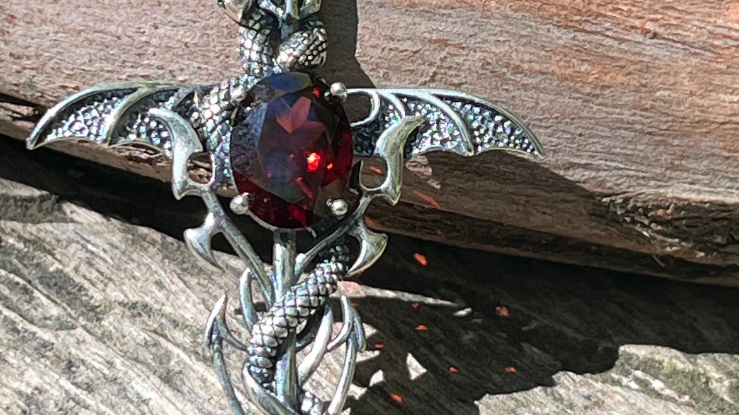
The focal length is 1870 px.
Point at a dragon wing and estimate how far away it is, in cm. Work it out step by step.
Location: (440, 122)
Edge pixels: (352, 122), (532, 132)
Size in the image = √((532 − 352)² + (132 − 122)²) = 180 px
Physical size ≈ 1.2 cm
Distance from the camera = focal length × physical size ÷ size in the image = 1870 × 1.2 ÷ 180 = 12.5 cm
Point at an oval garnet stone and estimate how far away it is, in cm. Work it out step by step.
Location: (292, 149)
Edge pixels: (289, 71), (293, 227)
Size in the image = √((293 − 289)² + (227 − 71)²) = 156 px
Physical size ≈ 1.1 cm
Distance from the camera = focal length × physical size ÷ size in the image = 1870 × 1.1 ÷ 156 = 13.2 cm
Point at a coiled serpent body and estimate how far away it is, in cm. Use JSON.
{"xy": [216, 121], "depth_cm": 12.9}
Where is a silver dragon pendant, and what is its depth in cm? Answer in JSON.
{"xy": [281, 173], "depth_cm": 12.7}
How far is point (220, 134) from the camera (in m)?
0.13
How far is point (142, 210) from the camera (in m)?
0.15
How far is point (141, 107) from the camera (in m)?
0.13
